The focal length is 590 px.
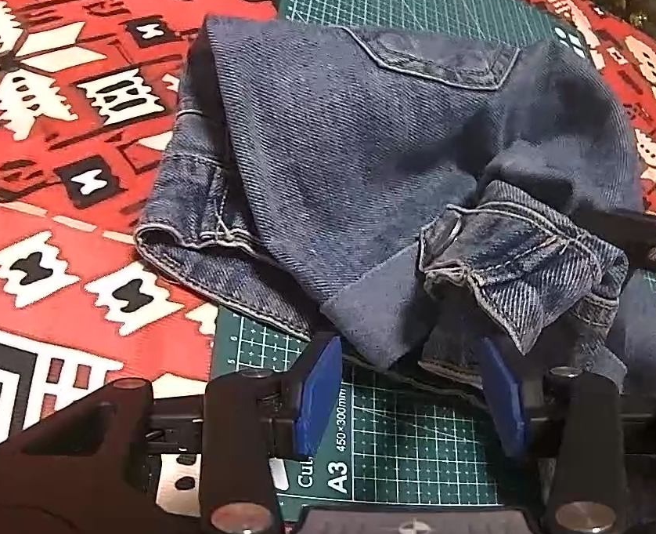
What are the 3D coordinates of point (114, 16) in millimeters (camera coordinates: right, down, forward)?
(-123, -135, 289)

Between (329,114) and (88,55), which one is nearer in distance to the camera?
(329,114)

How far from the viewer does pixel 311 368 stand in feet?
0.40

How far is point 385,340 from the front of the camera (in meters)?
0.20

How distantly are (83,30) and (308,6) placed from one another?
0.499 feet

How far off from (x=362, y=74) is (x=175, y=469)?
0.564 feet

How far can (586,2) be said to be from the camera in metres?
0.57

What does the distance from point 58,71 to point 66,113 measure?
0.089ft

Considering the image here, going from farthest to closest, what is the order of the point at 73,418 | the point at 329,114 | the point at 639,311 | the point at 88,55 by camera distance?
the point at 639,311, the point at 88,55, the point at 329,114, the point at 73,418

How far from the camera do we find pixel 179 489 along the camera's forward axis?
0.20 meters

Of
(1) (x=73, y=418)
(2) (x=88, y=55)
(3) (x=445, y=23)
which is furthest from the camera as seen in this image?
(3) (x=445, y=23)

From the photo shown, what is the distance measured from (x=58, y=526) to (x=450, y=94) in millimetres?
226

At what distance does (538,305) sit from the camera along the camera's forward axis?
16.7 centimetres

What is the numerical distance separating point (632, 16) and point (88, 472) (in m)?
1.77

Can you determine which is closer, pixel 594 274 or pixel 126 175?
pixel 594 274

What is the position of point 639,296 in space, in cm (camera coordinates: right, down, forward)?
(19.7, 2.2, 33.4)

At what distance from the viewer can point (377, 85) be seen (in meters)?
0.23

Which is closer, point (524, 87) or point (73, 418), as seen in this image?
point (73, 418)

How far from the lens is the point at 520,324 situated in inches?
6.56

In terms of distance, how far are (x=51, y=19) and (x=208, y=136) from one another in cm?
12.7

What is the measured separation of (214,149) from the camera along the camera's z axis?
24.2 centimetres

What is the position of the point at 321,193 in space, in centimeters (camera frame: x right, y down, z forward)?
(-0.3, -2.9, 23.5)

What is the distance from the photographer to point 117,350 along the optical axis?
213 mm
